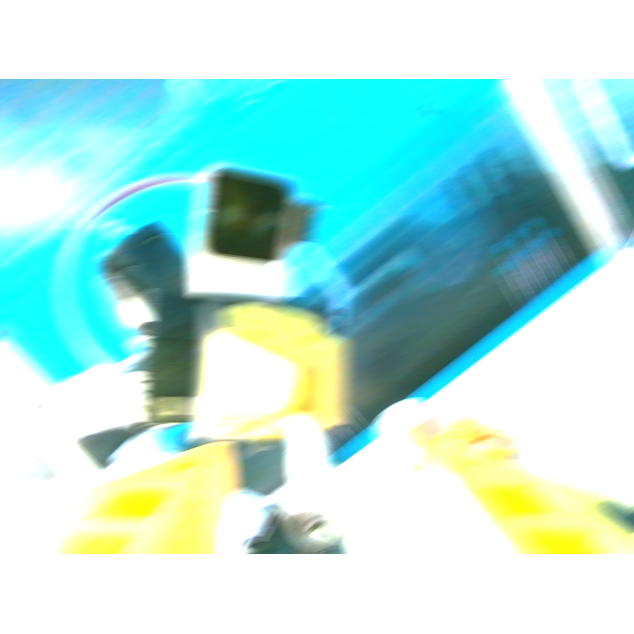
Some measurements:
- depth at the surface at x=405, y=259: 748 millimetres
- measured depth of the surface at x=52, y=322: 692 millimetres
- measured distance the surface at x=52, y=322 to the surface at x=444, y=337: 742 millimetres
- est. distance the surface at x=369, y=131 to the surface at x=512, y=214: 324 millimetres
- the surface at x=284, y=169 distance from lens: 694 millimetres
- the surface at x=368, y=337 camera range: 767 millimetres
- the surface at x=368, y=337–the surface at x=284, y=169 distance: 351 millimetres
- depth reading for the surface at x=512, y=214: 757 millimetres
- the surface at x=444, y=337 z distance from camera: 787 millimetres
